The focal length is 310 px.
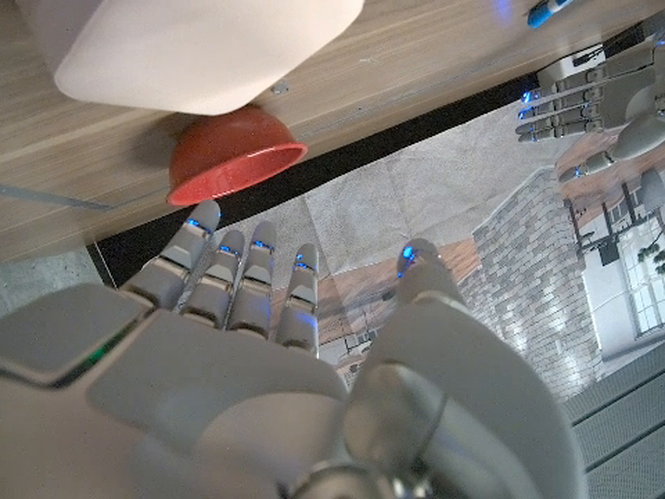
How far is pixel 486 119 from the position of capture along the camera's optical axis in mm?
841

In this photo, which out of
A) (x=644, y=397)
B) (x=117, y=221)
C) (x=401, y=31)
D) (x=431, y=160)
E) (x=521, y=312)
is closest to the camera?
(x=401, y=31)

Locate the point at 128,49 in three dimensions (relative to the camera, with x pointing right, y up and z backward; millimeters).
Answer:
(-67, 60, -95)

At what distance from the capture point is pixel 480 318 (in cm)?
86.4

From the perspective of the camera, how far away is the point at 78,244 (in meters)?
0.602

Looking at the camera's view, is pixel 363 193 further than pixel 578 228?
No

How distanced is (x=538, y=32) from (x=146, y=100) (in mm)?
615

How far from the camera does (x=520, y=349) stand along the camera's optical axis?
0.899 meters

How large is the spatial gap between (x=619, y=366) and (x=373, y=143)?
3.108 ft

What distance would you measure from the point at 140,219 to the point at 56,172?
1.265ft

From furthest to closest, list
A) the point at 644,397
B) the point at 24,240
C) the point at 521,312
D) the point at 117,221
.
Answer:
the point at 644,397
the point at 521,312
the point at 117,221
the point at 24,240

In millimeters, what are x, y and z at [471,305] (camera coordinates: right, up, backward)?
(367, -140, -857)

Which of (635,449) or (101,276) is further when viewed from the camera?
(635,449)

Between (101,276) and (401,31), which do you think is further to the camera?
(101,276)

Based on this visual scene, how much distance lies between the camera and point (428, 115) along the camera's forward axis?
830 millimetres

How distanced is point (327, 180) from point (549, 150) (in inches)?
24.32

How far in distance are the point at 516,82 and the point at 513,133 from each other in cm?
14.6

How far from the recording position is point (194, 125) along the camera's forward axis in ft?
0.934

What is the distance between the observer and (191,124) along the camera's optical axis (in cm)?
29.0

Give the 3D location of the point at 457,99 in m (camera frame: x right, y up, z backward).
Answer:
(0.318, 0.357, -0.834)

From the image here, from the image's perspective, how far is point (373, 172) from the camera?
775 mm

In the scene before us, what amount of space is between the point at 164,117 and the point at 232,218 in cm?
44.8

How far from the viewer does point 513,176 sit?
868 millimetres
